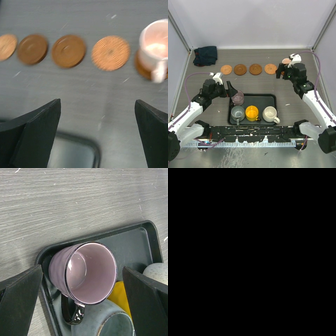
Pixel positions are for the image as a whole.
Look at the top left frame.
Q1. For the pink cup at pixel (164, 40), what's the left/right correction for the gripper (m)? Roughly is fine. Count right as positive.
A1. 0.15

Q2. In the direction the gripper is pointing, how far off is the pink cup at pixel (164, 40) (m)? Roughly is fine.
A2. 0.19

